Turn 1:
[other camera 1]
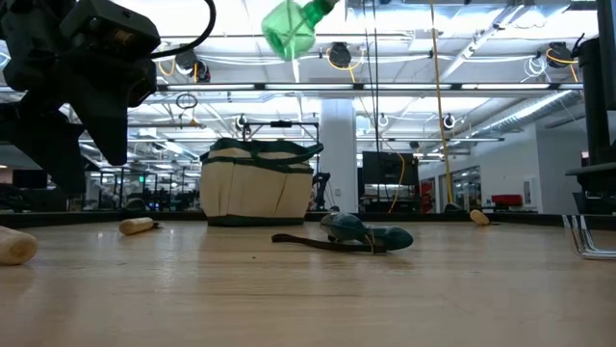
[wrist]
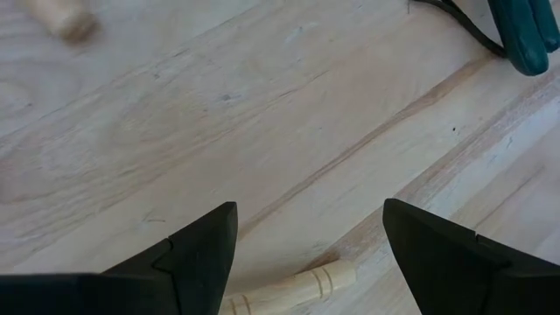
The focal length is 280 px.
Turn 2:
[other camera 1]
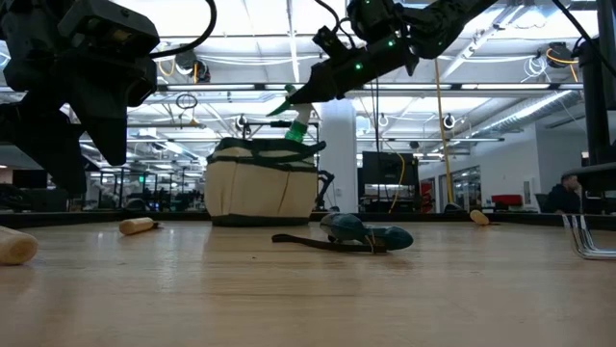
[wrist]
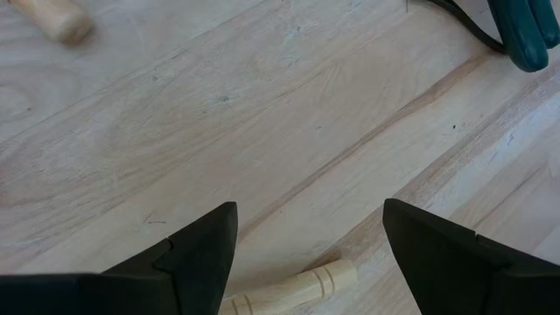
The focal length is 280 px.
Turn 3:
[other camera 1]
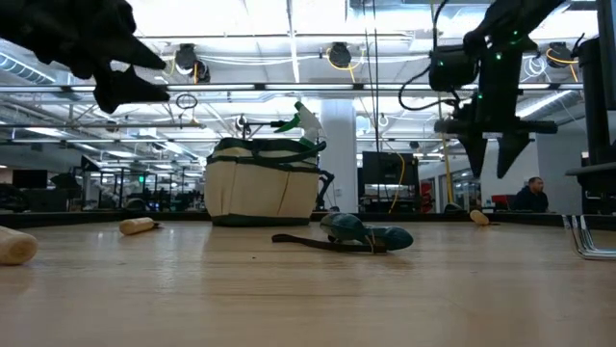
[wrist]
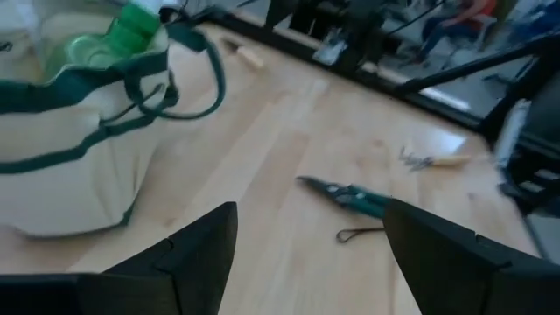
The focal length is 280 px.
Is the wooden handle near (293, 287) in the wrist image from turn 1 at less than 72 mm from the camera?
No
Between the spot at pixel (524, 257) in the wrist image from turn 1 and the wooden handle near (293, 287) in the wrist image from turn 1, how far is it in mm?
116 mm
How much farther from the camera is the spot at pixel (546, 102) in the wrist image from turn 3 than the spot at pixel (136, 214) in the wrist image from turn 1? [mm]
488 mm
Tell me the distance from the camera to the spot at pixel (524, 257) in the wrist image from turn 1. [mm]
62 mm
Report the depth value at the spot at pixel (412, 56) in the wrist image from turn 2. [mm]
180 mm
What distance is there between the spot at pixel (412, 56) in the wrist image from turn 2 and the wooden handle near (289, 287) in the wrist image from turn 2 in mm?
160 mm
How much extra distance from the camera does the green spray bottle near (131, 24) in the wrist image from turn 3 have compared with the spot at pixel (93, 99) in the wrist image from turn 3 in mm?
57 mm
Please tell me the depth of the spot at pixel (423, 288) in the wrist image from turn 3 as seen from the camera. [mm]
82 mm
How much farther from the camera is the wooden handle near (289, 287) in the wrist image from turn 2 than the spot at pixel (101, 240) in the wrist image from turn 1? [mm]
20 mm
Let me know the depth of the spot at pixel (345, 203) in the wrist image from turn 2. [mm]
178 mm
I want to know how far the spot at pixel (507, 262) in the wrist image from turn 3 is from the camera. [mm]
60 mm
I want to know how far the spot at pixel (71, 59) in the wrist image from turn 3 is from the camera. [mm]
247 mm
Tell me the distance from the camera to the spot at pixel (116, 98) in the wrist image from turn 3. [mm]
203 mm
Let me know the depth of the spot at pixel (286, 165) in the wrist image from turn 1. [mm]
161 mm
